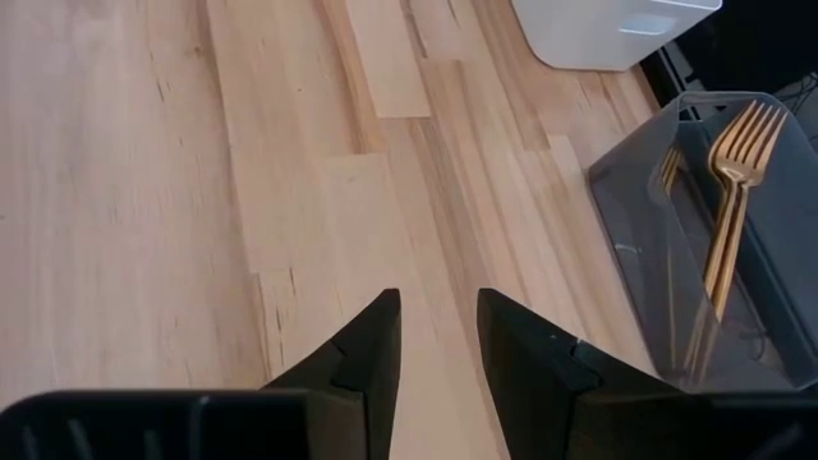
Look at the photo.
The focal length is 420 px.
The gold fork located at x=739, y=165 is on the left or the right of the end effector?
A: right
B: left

A

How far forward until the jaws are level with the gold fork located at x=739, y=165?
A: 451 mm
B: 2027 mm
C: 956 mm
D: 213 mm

D

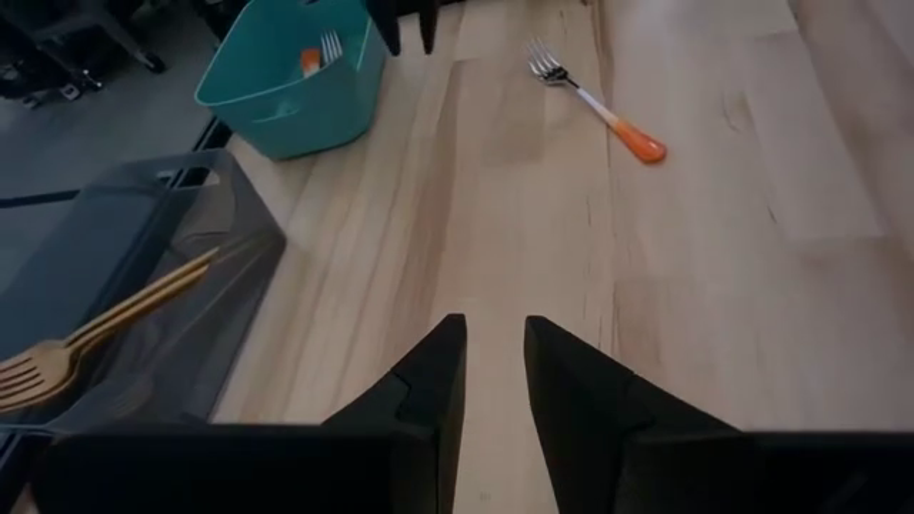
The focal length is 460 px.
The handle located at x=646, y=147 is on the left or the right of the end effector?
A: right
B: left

A

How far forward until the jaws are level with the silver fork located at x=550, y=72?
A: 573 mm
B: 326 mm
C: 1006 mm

B

